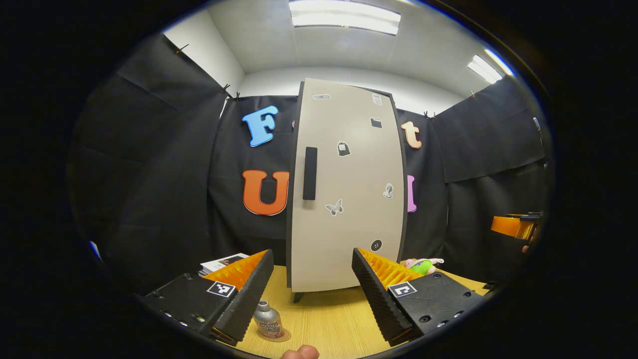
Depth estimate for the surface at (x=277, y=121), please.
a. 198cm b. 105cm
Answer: b. 105cm
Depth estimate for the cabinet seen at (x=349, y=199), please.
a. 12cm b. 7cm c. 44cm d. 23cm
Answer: c. 44cm
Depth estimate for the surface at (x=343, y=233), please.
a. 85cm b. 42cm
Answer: b. 42cm
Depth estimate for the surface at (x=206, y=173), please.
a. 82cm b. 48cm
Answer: a. 82cm
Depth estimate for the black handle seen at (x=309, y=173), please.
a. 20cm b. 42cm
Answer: b. 42cm
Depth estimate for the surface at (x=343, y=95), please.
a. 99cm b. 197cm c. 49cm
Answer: c. 49cm
